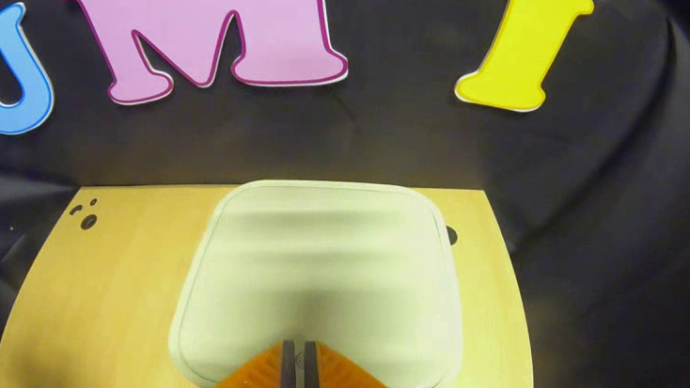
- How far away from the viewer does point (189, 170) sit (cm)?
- 56.6 cm
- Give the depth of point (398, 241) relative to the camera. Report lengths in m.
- 0.241 m
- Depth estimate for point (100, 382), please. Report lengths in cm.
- 29.1 cm
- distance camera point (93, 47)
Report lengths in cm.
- 25.4 cm
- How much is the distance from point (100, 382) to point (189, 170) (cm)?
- 52.0 cm
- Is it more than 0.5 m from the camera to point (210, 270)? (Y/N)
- N
